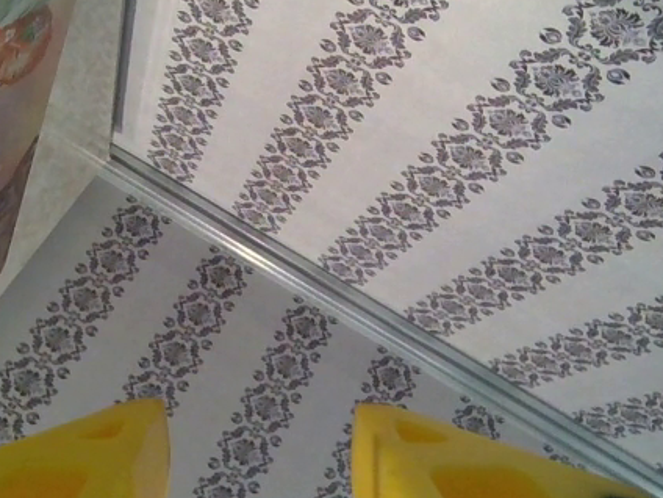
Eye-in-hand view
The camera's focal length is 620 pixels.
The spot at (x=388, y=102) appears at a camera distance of 557 millimeters.
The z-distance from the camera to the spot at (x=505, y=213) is 621 millimeters.
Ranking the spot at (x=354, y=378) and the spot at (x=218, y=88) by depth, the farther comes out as the spot at (x=354, y=378).
